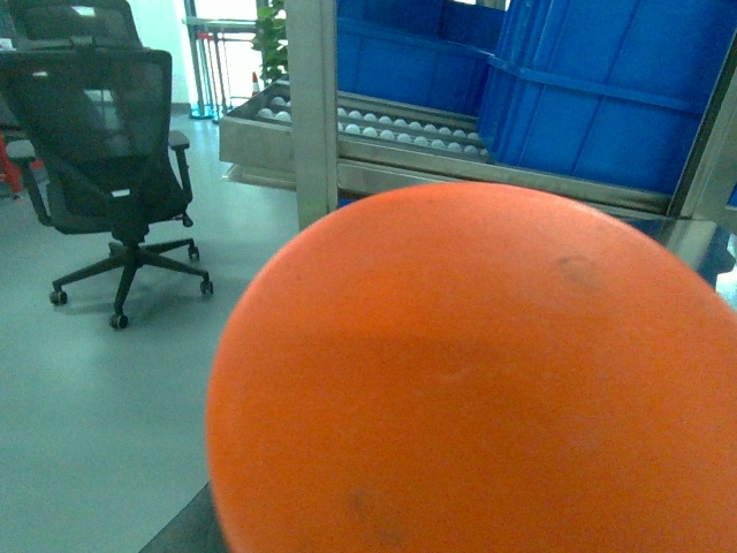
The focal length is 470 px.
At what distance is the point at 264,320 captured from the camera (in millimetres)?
69

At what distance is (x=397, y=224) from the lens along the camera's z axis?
77 millimetres

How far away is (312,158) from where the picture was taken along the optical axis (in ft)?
2.33

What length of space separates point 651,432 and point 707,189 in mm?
850

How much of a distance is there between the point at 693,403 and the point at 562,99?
0.82 m

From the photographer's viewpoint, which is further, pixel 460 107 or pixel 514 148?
pixel 460 107

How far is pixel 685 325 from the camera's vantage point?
67mm

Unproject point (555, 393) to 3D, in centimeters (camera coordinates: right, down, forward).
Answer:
(2.4, 1.4, 6.1)

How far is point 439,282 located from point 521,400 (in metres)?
0.02

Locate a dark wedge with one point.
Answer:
[190, 528]

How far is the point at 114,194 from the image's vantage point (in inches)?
64.47

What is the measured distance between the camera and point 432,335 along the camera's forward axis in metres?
0.07

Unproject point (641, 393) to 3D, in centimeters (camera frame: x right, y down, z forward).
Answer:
(3.5, 1.4, 6.1)

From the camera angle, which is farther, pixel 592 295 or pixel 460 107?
pixel 460 107

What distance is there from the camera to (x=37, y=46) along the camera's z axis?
1.39 meters

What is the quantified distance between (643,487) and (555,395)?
0.01 m

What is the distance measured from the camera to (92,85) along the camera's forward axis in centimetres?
146.5

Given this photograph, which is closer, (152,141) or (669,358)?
(669,358)
